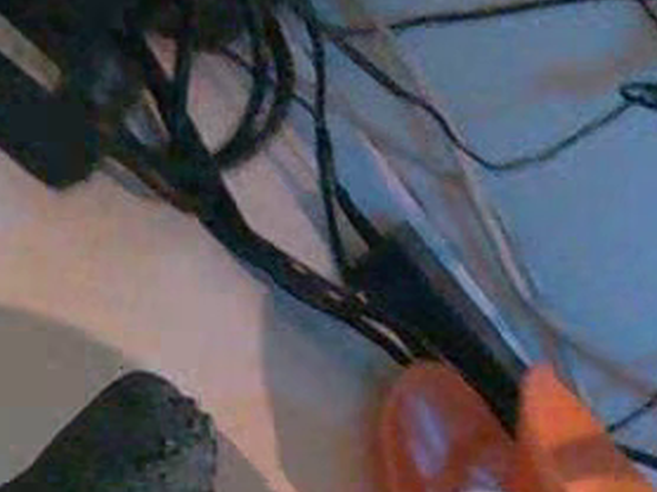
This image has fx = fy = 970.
Pixel column 386, row 3: how much farther than pixel column 107, row 95? Tell me briefly. My estimate is 0.223m.
Please tell me the depth of pixel column 615, row 365 as seen from the camera. Tell me briefly. It's roughly 0.507m from the lens.
Say the depth of pixel column 190, row 344. Tell me briefly. Looks like 0.318m.
Distance from pixel column 62, row 185 to pixel column 648, row 287? Tell me briefly. ~0.323m
How much distance separates the camera from pixel column 648, row 287? Tell me briefly. Approximately 0.506m.
What is the distance between pixel column 107, row 95 and pixel column 436, row 235, measured point to point? Tell me briefly. Best guess: 0.253m.
